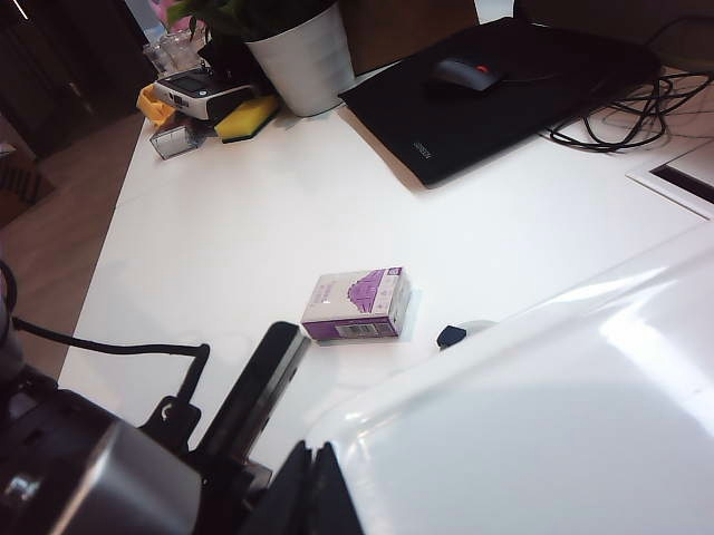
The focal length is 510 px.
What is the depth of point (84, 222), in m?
2.992
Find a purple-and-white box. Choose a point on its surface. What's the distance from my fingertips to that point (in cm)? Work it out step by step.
Where the fingertips would meet: at (315, 463), depth: about 9.6 cm
Purple-and-white box: at (358, 303), depth: about 38.6 cm
Ahead = object depth - fingertip depth = 38.6 - 9.6 = 29.0 cm
Right of the fingertips: about 0.5 cm
Down from the fingertips: about -0.8 cm
Total distance = sqrt(ahead^2 + right^2 + down^2) = sqrt(29.0^2 + 0.5^2 + (-0.8)^2) = 29.0 cm
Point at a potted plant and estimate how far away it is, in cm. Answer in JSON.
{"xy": [296, 38], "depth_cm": 76.5}
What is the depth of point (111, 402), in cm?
44.5
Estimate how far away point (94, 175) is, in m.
3.640
